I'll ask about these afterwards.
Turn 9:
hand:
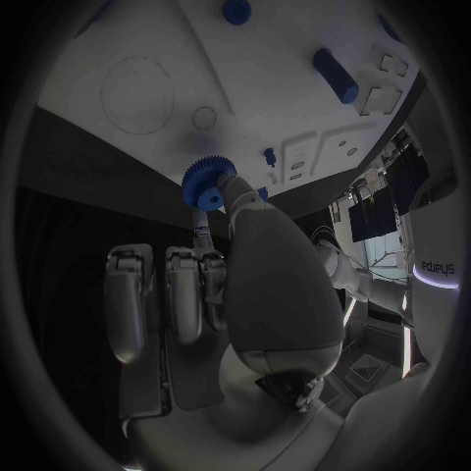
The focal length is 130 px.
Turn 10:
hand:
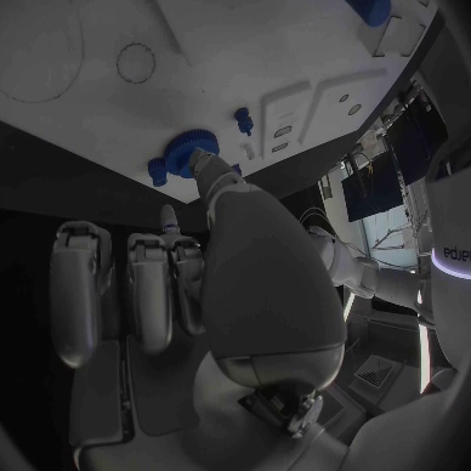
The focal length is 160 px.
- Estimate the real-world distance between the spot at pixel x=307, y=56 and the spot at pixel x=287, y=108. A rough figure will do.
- Measured point to point, the spot at pixel x=307, y=56 and the spot at pixel x=287, y=108 are 50 mm apart.
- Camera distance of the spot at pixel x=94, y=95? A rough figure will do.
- The spot at pixel x=94, y=95 sits 60 mm from the camera.
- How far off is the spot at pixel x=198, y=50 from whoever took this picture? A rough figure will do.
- The distance between the lens and the spot at pixel x=198, y=50 is 62 mm.
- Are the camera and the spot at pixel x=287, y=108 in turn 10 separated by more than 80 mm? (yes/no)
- yes
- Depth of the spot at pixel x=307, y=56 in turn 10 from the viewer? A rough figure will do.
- The z-distance from the camera to the spot at pixel x=307, y=56 in turn 10 is 96 mm.
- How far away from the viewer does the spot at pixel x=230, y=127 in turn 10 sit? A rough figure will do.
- The spot at pixel x=230, y=127 in turn 10 is at a depth of 156 mm.
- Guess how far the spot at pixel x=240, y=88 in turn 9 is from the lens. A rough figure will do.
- The spot at pixel x=240, y=88 in turn 9 is at a depth of 76 mm.
